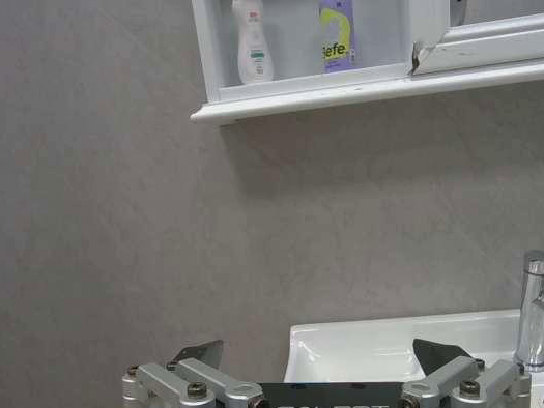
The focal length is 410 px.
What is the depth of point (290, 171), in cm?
67.4
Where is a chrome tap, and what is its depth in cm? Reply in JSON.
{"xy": [539, 311], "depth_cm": 60.6}
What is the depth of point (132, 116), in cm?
67.7
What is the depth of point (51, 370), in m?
0.832
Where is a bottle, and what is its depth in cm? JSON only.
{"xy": [256, 64], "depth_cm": 56.4}
